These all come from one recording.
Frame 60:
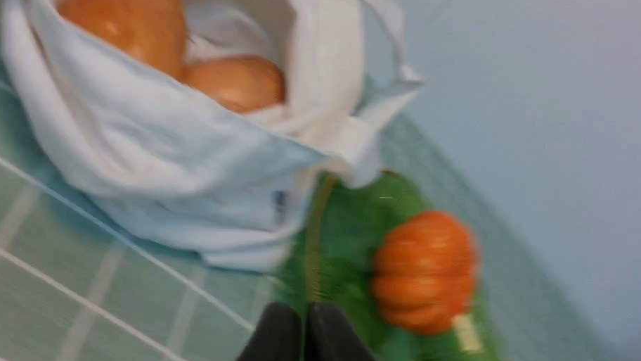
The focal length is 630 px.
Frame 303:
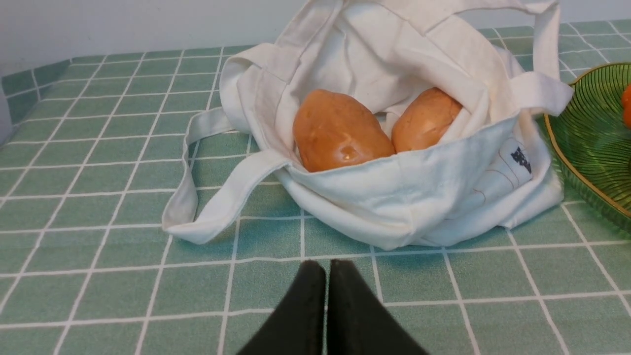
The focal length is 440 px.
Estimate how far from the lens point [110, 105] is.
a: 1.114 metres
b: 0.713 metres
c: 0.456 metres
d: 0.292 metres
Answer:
c
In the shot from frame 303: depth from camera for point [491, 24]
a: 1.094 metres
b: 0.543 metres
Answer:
b
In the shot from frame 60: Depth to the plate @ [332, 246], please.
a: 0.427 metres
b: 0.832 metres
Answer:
a
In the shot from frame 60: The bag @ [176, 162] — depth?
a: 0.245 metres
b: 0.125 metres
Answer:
a
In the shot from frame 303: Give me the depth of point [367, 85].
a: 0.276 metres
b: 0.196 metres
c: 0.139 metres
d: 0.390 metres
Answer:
d
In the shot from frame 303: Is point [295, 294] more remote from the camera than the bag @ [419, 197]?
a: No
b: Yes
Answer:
a
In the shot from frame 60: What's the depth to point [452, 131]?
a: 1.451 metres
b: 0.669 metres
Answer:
b
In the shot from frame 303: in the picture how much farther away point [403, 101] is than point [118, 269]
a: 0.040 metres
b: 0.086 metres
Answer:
b
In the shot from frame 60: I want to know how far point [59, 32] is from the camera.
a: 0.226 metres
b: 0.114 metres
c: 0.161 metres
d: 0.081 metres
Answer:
a
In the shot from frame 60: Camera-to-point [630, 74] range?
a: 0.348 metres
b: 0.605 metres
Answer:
b
